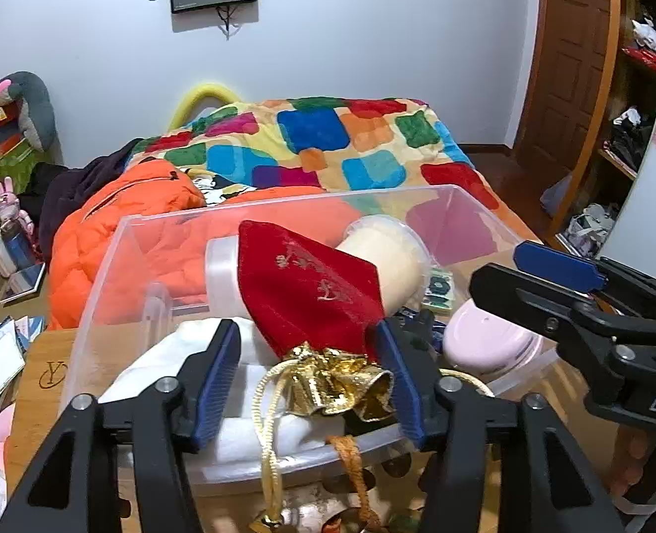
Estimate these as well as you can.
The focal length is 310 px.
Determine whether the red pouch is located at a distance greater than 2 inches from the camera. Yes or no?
yes
